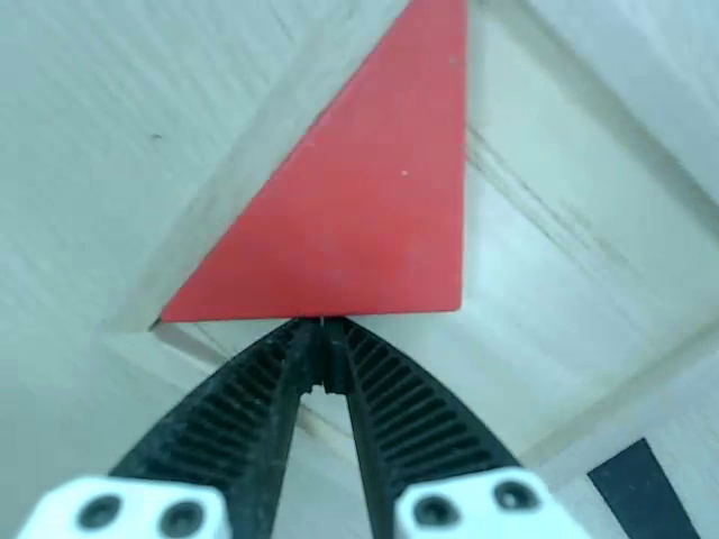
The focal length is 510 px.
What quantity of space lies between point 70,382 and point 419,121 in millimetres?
118

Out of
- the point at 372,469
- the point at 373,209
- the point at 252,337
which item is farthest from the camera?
the point at 252,337

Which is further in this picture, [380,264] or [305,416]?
[305,416]

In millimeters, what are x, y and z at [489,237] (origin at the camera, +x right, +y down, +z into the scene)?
(31, -6, 117)

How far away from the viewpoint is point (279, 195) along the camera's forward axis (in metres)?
0.11

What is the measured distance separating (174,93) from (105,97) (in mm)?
15

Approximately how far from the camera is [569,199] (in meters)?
0.11

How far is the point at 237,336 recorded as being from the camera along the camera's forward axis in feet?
0.43

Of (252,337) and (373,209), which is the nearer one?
(373,209)

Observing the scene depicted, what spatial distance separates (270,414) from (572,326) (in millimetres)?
77

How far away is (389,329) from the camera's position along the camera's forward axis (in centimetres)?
12.8

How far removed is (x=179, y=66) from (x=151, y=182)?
0.086 ft

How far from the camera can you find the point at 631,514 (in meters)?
0.16

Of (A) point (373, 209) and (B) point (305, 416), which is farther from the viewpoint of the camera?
(B) point (305, 416)

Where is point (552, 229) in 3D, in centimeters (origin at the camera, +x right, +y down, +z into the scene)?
(4.5, -0.8, 11.6)

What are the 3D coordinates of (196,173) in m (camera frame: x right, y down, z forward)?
(-0.035, -0.020, 0.113)

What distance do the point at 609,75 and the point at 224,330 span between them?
0.10 metres

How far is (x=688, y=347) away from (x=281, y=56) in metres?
0.12

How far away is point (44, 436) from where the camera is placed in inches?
5.99

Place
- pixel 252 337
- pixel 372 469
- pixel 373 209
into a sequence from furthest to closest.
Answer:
pixel 252 337 → pixel 373 209 → pixel 372 469

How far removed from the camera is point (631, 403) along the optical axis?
136 mm

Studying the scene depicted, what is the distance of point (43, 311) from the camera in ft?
0.43

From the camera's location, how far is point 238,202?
11.6 cm
